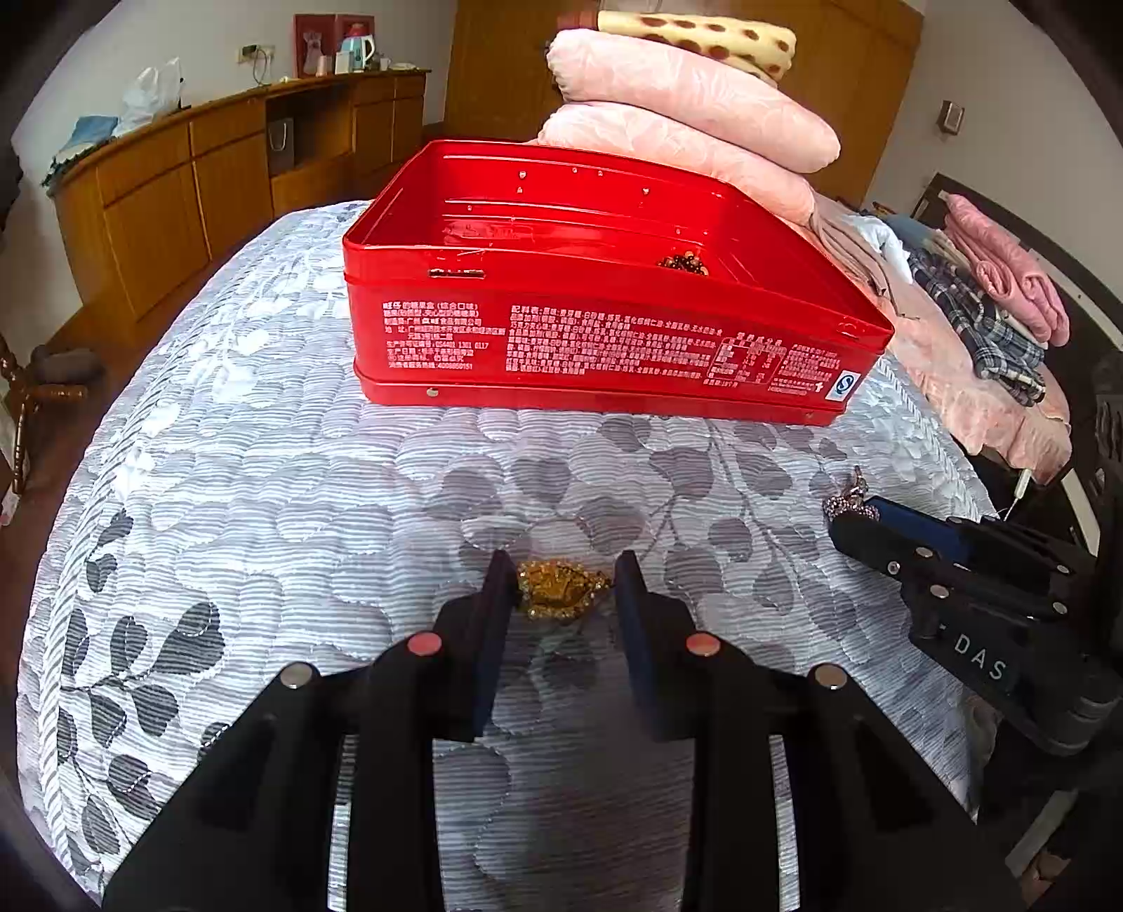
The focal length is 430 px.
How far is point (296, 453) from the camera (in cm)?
14.0
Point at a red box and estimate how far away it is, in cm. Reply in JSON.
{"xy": [504, 280], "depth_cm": 12.5}
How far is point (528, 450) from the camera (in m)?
0.16
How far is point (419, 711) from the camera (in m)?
0.06
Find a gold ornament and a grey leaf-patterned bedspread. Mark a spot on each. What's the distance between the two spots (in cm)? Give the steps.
Gold ornament: pixel (559, 590), depth: about 11.7 cm
Grey leaf-patterned bedspread: pixel (251, 518), depth: about 11.8 cm
Gap in the image plane: about 10.7 cm
Depth gap = 11.8 - 11.7 = 0.1 cm
Total distance = sqrt(gap in the image plane^2 + depth gap^2) = sqrt(10.7^2 + 0.1^2) = 10.7 cm
